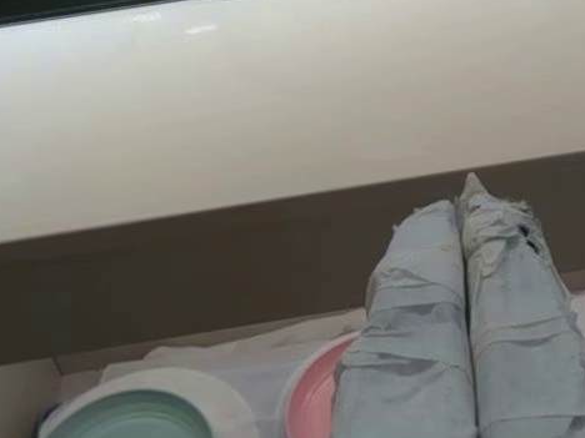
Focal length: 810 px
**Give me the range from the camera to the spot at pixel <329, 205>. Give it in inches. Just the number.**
16.9

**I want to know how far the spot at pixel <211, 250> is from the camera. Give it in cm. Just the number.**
44.4

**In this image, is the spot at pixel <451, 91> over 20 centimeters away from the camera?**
Yes

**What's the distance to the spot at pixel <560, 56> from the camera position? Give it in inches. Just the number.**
19.4

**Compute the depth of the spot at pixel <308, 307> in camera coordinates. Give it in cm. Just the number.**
47.6

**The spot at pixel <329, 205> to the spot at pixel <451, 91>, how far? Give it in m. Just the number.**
0.116

